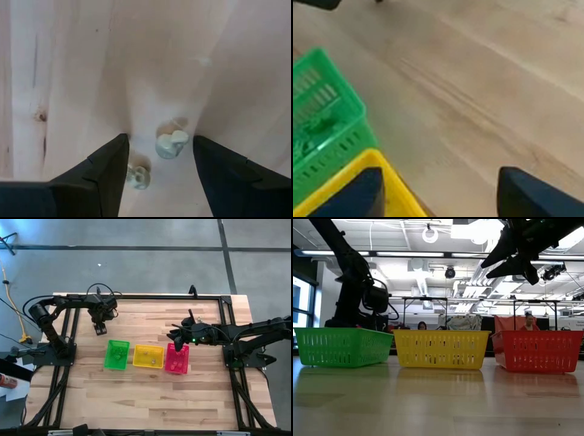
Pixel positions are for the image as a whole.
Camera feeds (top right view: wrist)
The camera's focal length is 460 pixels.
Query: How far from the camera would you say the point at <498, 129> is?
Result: 35.5 cm
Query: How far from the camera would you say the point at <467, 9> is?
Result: 44.8 cm
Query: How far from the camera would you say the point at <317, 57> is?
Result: 41.0 cm
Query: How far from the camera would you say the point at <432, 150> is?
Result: 36.7 cm
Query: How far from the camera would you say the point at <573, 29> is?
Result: 38.2 cm
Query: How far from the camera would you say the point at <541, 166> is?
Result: 32.4 cm
